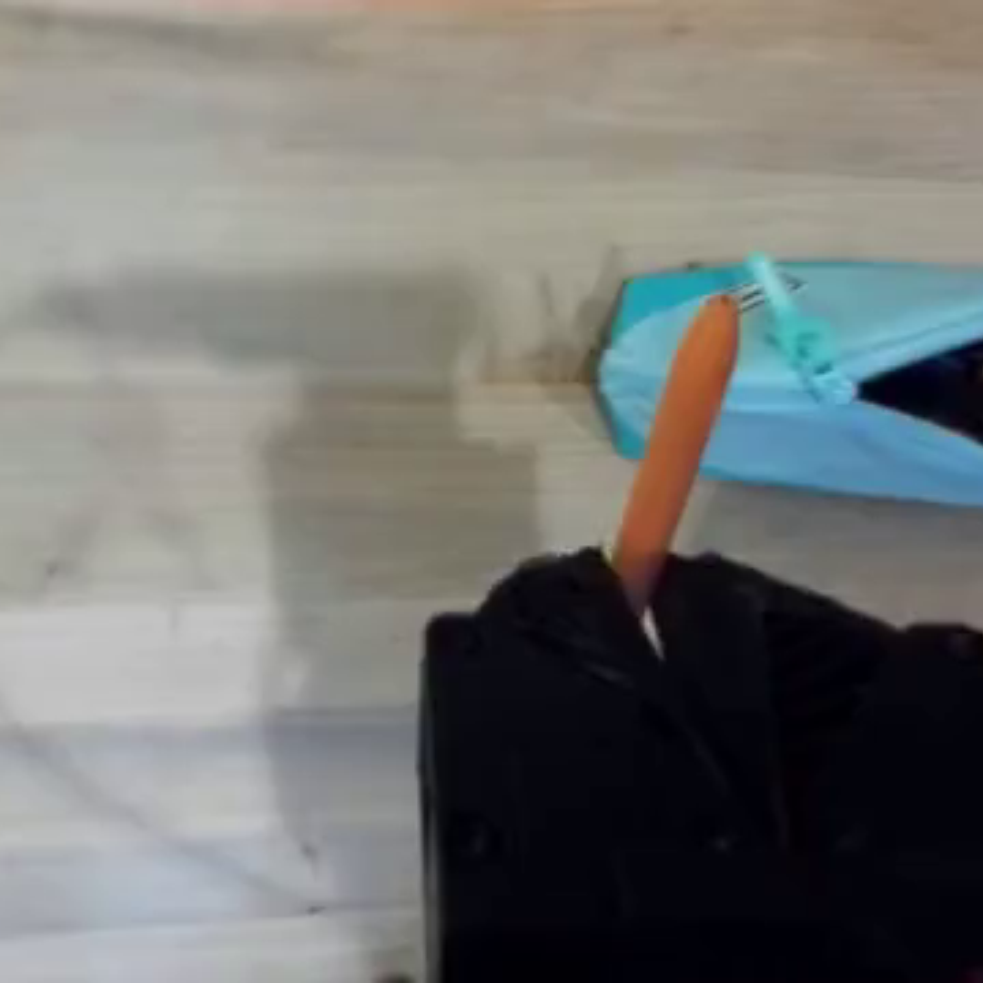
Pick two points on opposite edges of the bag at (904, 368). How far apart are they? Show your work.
True size ≈ 9.2 cm
Opposite edges: (893, 498), (913, 264)
Size in pixels = √((913 − 893)² + (498 − 264)²) = 235 px
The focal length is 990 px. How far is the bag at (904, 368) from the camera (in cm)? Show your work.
Depth = focal length × true size / size in pixels = 990 × 9.2 / 235 = 38.8 cm
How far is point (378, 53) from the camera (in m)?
0.397
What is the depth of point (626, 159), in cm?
41.7
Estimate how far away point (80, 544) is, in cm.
40.3
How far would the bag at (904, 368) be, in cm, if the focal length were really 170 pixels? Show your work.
Depth = focal length × true size / size in pixels = 170 × 9.2 / 235 = 6.7 cm
